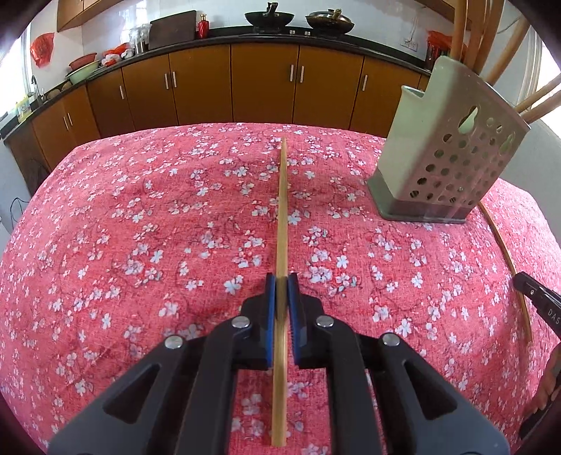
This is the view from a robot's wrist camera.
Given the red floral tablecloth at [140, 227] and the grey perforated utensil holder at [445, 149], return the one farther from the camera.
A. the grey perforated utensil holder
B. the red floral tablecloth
B
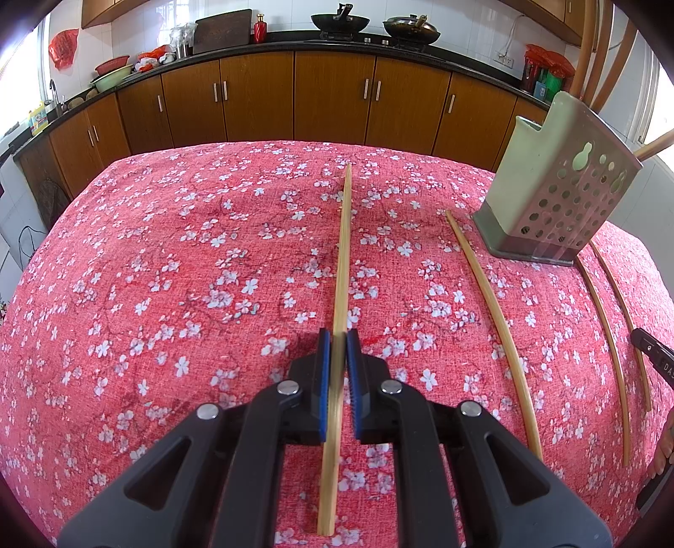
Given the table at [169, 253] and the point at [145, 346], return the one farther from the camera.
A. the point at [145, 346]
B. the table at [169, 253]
B
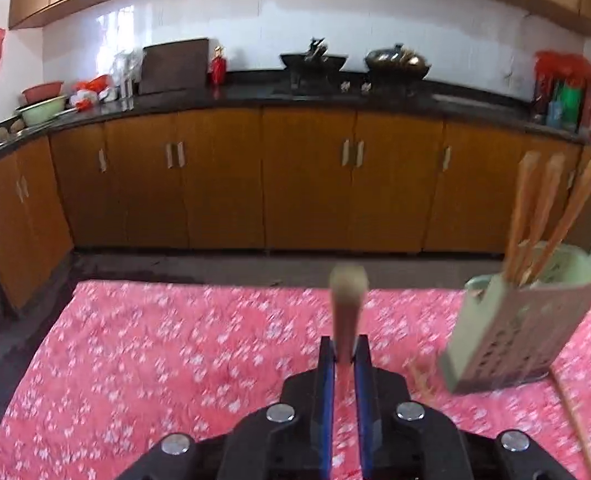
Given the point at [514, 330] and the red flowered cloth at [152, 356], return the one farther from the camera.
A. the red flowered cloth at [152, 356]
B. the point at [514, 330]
A
